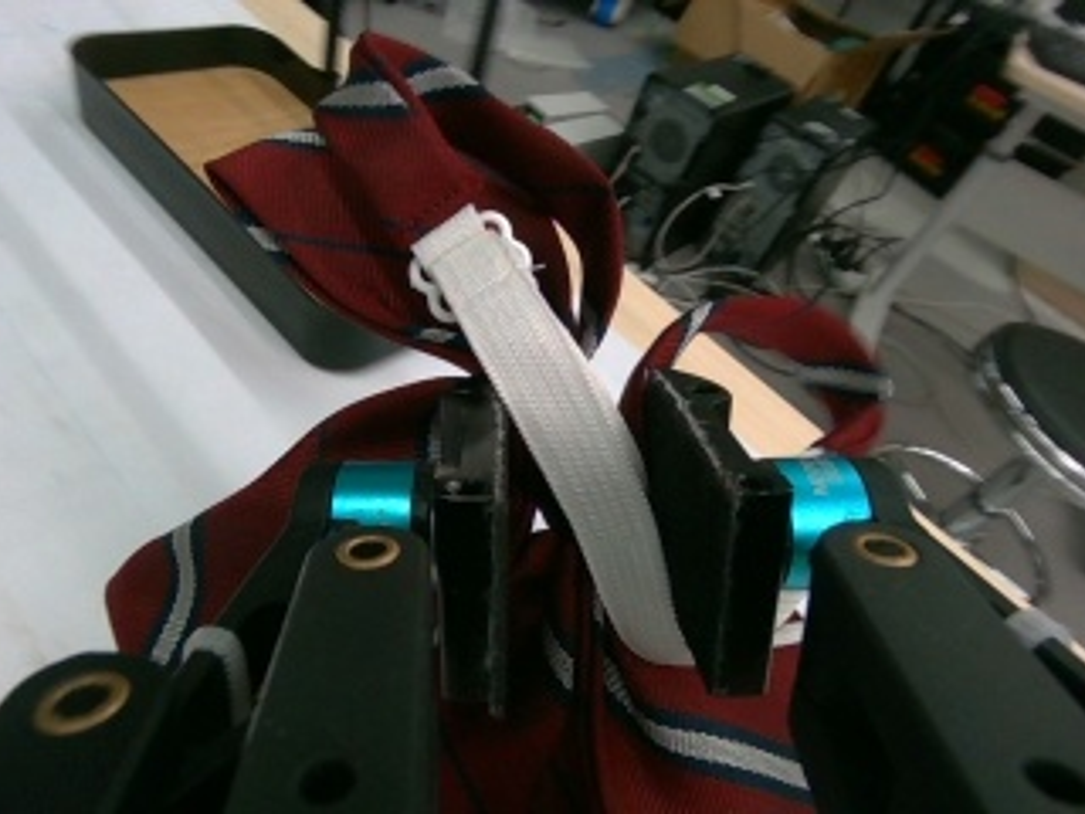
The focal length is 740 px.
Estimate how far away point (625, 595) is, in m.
0.10
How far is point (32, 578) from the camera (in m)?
0.19
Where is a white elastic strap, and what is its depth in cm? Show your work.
Pixel: (534, 364)
Edge pixels: (536, 457), (620, 413)
Size in the image = sqrt((620 - 536)**2 + (457 - 413)**2) = 95 px
Actual size ~ 1.2 cm
Depth = focal length * actual size / size in the image = 740 * 1.2 / 95 = 9.3 cm
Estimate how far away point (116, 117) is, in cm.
29.6
